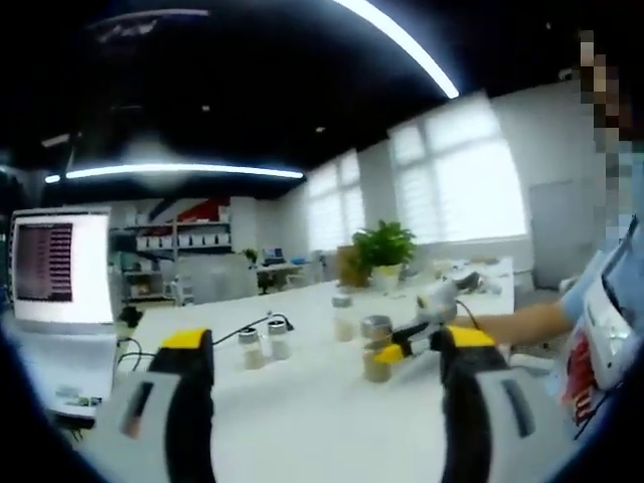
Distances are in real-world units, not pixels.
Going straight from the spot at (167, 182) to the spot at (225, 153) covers 7.0 feet.
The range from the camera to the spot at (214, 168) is 10.6 feet.
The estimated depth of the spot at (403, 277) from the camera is 4.3 feet.
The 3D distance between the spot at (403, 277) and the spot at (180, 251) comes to 15.7 feet.
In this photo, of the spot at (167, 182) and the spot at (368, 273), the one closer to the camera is the spot at (368, 273).
